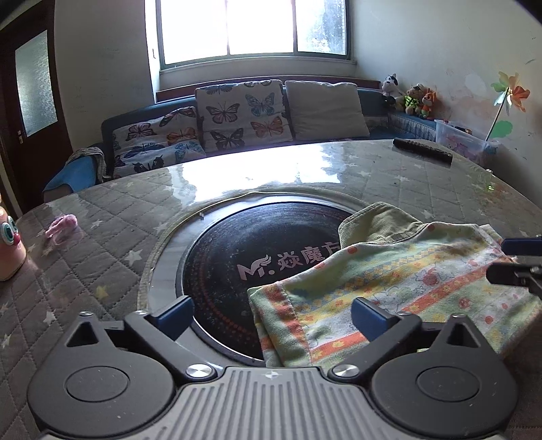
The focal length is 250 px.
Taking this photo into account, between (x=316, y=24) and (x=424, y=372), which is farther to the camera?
(x=316, y=24)

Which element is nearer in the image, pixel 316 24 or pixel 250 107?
pixel 250 107

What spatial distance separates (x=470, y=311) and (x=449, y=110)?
1987 mm

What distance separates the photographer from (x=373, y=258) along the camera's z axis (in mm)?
222

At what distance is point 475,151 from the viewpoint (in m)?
1.09

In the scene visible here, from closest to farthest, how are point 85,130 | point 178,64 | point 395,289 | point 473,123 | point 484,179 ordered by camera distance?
1. point 395,289
2. point 484,179
3. point 473,123
4. point 85,130
5. point 178,64

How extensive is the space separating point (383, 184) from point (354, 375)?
38.5cm

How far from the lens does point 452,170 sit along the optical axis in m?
0.46

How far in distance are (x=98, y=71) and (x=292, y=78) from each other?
1.71 meters

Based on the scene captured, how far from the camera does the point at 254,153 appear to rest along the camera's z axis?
1.695 feet

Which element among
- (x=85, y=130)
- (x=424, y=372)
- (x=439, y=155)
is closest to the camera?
(x=424, y=372)

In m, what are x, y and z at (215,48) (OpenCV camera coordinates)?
(-0.573, -1.900, 1.949)

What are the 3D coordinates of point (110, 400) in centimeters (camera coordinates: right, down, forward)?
(-4.0, 4.0, 4.2)

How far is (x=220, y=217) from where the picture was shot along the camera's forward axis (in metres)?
0.33

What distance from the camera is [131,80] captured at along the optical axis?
4.452 ft

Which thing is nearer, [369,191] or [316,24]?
[369,191]

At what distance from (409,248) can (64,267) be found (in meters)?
0.42

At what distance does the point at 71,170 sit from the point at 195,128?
2.799 feet

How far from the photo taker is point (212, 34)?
1.84 meters

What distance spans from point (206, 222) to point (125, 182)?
0.27 meters

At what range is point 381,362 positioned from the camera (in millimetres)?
64

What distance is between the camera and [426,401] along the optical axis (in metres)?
0.04

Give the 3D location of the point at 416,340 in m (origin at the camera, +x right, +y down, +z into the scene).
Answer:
(0.054, 0.039, 0.078)
